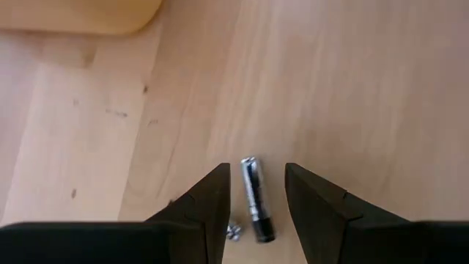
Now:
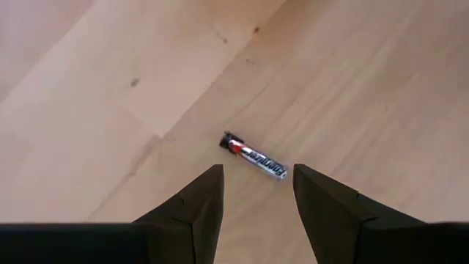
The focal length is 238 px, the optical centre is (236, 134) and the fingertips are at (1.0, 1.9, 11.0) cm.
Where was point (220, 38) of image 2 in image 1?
[120, 114]
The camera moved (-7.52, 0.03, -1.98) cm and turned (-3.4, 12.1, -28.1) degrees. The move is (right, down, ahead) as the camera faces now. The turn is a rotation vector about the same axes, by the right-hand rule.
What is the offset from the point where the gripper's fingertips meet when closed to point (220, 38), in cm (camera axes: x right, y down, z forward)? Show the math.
In image 1: (120, 114)
Lens distortion: small
With the camera's turn undone = (120, 114) rotated by (3.4, -12.1, 28.1) degrees = (81, 23)
Parallax in x = 81 - 220 = -139 px
Pixels from centre = 81 - 236 = -155 px
Depth = (focal length × move right - pixels from centre × move ahead) / parallax = (238 × (-7.52) - (-155) × (-1.98)) / (-139) = (-1789.76 - 306.9) / (-139) = -2096.66 / (-139) = 15.1 cm
Right of the camera = (x - centre x) × depth / focal length = (220 - 236) × 15.1 / 238 = -1.0 cm
Down from the camera = (y - centre y) × depth / focal length = (38 - 134) × 15.1 / 238 = -6.1 cm
From the fingertips = (right, down, depth) - fingertips = (-1.0, -6.1, 15.1) - (1.0, 1.9, 11.0) = (-2.0, -8.0, 4.1) cm
Between the fingers? no
